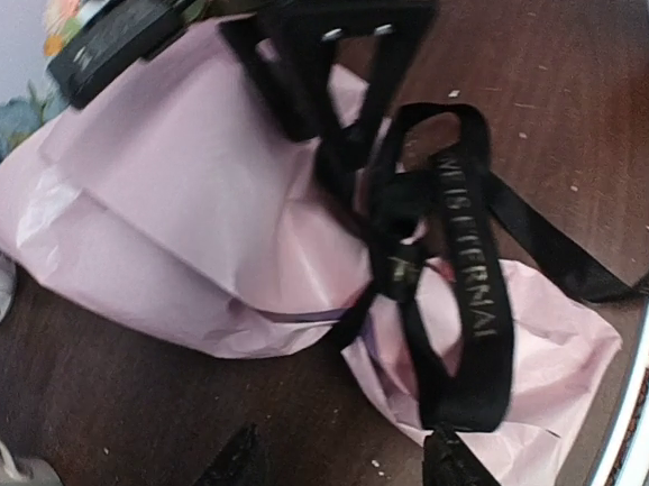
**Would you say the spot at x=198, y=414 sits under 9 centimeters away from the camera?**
no

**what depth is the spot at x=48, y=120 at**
20.3 centimeters

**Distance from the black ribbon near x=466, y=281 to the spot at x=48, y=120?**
27.5 centimeters

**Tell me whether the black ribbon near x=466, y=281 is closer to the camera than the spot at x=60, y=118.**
yes

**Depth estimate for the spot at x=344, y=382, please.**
20.9 centimeters

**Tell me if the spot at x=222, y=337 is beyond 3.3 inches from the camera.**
yes

